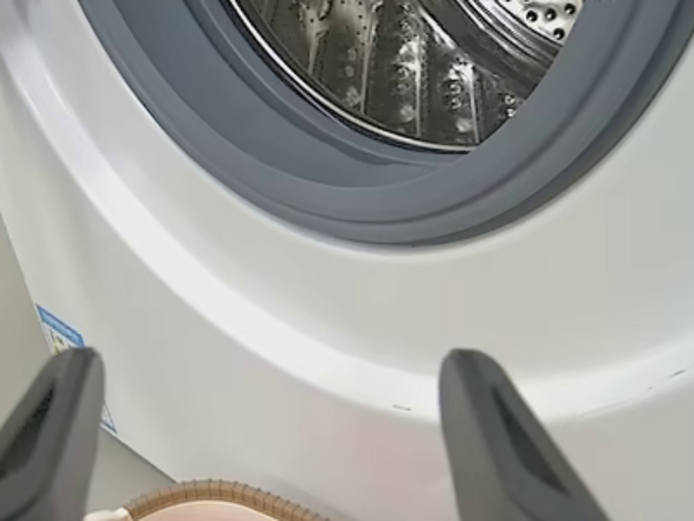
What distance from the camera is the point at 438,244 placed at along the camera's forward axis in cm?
36.7

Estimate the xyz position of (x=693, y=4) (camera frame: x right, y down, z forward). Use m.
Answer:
(0.097, -0.073, 0.251)

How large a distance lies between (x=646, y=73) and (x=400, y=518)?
0.851 feet

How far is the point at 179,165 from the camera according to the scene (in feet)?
1.51

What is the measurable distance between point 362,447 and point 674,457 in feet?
0.54

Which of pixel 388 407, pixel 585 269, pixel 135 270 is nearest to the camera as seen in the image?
pixel 585 269

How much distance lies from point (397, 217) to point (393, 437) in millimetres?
110

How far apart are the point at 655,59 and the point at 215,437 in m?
0.37

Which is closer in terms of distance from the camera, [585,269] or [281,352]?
[585,269]

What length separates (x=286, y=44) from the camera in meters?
0.50

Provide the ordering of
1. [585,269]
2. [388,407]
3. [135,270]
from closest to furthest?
[585,269]
[388,407]
[135,270]

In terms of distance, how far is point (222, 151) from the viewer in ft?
1.40

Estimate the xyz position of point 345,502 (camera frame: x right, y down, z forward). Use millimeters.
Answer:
(-3, 131, 468)

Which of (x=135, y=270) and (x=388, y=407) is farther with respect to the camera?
(x=135, y=270)

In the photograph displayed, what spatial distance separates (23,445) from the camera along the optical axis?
83 mm

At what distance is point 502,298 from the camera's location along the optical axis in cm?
35.3

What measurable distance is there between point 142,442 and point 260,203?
287 millimetres

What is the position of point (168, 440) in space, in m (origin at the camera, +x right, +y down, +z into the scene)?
(-0.127, 0.128, 0.595)

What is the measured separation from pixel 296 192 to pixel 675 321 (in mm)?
178

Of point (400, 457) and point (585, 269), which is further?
point (400, 457)

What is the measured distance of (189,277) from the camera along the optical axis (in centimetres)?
48.2

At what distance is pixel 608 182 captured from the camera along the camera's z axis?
297 mm

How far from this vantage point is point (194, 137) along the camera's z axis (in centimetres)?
43.4
